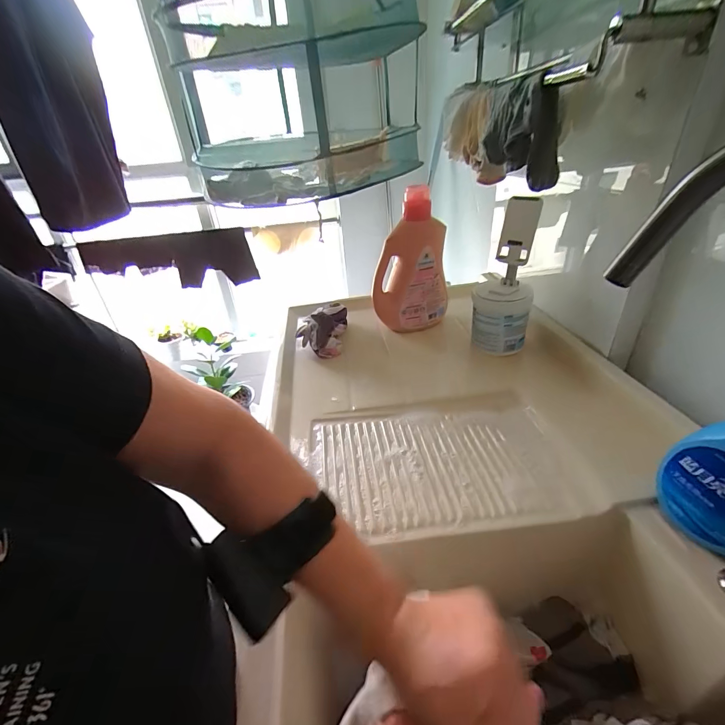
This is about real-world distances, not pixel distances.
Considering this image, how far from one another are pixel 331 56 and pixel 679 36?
1.020 metres

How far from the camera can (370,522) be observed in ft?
1.468

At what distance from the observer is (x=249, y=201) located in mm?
877

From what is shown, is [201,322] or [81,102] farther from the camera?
[201,322]

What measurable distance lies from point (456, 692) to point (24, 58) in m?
1.394

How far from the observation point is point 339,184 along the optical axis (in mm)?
881

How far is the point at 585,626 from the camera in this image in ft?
1.506

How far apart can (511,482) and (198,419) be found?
1.334 feet

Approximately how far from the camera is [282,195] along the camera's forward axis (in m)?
0.850

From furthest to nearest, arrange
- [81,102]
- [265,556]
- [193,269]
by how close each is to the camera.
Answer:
[193,269] > [81,102] > [265,556]

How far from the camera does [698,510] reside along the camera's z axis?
1.265 feet

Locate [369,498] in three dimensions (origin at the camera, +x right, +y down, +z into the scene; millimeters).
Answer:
(10, 178, 476)

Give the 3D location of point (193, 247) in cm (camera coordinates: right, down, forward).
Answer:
(-81.2, -55.2, 174.3)

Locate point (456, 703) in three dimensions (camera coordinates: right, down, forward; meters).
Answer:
(0.057, 0.206, 0.220)

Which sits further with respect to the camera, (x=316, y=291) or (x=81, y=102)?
(x=316, y=291)

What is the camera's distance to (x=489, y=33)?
2.197 ft

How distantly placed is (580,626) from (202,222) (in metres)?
1.891

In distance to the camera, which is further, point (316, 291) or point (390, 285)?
point (316, 291)

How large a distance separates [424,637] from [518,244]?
2.094 feet

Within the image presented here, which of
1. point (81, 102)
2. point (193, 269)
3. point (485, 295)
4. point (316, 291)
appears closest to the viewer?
point (485, 295)

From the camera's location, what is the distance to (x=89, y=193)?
1012 mm

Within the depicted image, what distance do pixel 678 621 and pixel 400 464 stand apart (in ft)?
1.123

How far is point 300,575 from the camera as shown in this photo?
0.260 m
